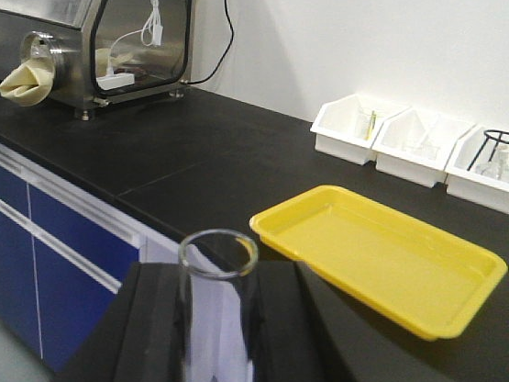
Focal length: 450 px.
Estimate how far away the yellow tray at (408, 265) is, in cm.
71.3
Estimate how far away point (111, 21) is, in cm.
125.0
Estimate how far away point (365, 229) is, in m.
0.828
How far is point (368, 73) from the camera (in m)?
1.257
